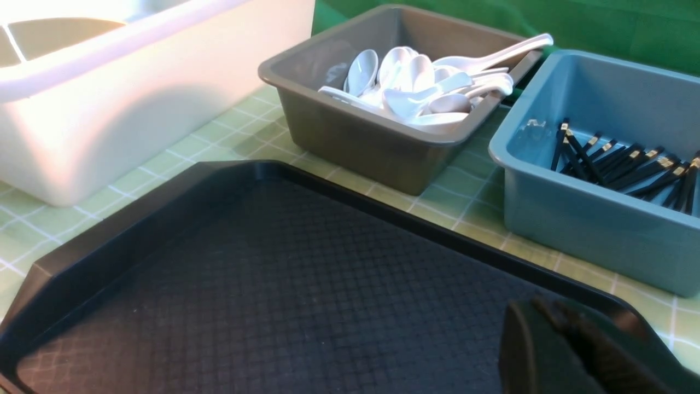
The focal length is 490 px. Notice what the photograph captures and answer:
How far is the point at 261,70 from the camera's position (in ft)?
1.68

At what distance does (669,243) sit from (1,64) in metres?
0.72

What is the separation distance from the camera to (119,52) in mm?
429

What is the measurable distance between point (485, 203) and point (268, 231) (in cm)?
22.4

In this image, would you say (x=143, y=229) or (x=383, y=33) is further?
(x=383, y=33)

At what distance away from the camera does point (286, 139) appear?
589mm

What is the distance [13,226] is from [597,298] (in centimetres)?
51.3

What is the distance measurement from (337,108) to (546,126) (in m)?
0.26

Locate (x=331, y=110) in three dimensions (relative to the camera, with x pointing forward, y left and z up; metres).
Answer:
(0.476, 0.028, 0.092)

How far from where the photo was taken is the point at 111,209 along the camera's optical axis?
0.48 m

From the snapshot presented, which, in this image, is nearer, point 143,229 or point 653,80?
point 143,229

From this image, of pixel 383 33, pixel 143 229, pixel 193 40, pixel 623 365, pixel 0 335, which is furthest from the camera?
pixel 383 33

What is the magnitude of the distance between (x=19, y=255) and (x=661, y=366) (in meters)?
0.48

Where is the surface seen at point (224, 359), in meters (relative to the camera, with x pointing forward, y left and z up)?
(0.355, 0.096, -0.109)

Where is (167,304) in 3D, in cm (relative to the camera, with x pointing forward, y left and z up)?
(39.0, 15.1, -7.7)

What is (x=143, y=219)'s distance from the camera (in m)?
0.42

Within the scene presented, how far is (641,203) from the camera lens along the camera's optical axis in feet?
1.22

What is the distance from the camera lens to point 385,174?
0.52 meters

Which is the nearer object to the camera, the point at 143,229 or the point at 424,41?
the point at 143,229

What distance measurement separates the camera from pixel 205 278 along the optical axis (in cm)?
41.3

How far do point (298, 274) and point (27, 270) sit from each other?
0.22m

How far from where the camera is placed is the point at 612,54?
23.11 inches

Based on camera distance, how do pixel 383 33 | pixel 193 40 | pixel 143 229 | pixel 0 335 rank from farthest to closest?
pixel 383 33, pixel 193 40, pixel 143 229, pixel 0 335
